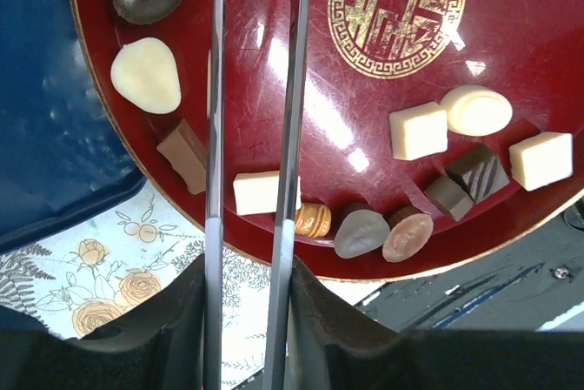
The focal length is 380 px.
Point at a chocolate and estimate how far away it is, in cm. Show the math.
Location: (476, 171)
Edges: (465, 154), (491, 194)
Apparent size = √((491 - 465)² + (194 - 154)²) = 48 px
Actual size ≈ 2.8 cm
Distance = focal length × actual size / apparent size = 380 × 2.8 / 48 = 22.2 cm
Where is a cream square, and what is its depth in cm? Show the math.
Location: (417, 122)
Edges: (412, 107), (425, 155)
Apparent size = √((425 - 412)² + (155 - 107)²) = 50 px
Actual size ≈ 2.7 cm
Distance = focal length × actual size / apparent size = 380 × 2.7 / 50 = 20.5 cm
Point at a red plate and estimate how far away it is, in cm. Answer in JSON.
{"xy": [397, 50], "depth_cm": 19.4}
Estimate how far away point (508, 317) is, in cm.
28.2
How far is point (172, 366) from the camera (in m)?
0.079
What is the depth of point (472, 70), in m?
0.202
